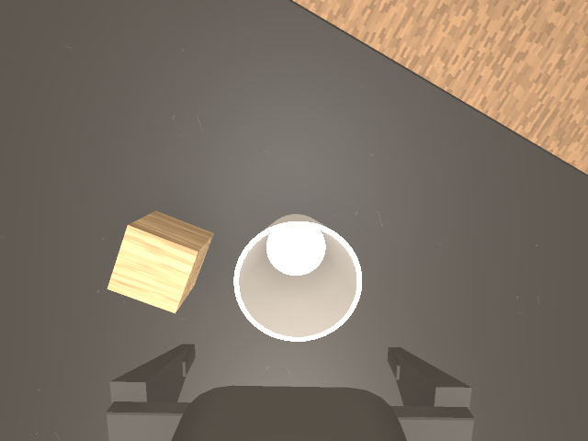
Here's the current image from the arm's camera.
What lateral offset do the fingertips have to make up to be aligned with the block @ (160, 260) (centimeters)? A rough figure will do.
Just about 9 cm left.
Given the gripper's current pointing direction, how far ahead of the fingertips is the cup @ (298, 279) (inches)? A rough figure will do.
About 4 in.
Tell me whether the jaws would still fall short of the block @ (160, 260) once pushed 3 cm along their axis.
Yes
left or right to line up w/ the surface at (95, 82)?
Easy: left.
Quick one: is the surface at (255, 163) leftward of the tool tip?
Yes
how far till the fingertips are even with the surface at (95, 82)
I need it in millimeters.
Close to 110 mm.
